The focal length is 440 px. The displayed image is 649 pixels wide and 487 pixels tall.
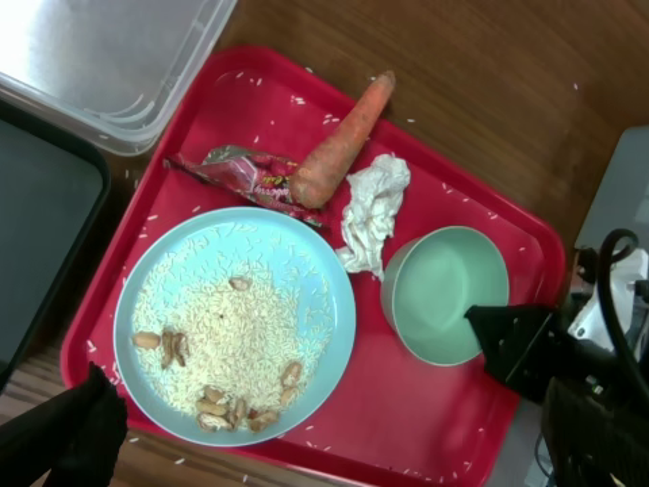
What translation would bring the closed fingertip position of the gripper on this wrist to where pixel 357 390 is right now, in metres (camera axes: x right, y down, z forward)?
(0.029, 0.098, 0.298)

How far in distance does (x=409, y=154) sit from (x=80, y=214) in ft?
0.882

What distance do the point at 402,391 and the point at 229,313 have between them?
181 millimetres

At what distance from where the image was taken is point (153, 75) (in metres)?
0.327

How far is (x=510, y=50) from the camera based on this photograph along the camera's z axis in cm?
43.8

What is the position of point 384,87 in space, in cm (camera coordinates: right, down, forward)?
(4.9, -12.6, 35.3)

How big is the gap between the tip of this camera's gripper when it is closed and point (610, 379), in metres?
0.250

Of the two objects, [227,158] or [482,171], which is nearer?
[227,158]

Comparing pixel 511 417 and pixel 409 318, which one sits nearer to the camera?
pixel 409 318

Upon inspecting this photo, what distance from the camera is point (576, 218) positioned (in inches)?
18.80

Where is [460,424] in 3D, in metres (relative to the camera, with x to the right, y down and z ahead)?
(0.136, 0.180, 0.433)

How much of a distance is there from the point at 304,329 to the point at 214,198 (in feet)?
0.424

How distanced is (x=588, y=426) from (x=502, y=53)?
0.442 metres

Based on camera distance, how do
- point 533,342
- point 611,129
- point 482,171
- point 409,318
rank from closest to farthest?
1. point 533,342
2. point 409,318
3. point 482,171
4. point 611,129

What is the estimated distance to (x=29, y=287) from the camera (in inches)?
12.00

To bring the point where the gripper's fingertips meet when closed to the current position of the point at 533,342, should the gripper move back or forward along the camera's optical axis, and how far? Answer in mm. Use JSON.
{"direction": "forward", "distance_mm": 205}

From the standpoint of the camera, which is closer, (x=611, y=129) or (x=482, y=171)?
(x=482, y=171)

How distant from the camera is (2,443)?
0.065 metres

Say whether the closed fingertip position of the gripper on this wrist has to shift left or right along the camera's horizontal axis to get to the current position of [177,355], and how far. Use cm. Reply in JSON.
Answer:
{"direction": "left", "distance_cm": 11.1}

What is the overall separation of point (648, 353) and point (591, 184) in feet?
0.991

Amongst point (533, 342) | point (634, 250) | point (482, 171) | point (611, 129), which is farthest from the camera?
point (611, 129)

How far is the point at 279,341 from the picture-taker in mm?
359

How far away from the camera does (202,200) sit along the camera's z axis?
1.116ft

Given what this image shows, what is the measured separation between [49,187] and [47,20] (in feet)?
0.374

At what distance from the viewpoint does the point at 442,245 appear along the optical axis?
1.337 feet

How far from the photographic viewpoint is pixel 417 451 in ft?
1.370

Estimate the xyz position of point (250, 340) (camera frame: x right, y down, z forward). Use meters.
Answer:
(-0.058, 0.077, 0.350)
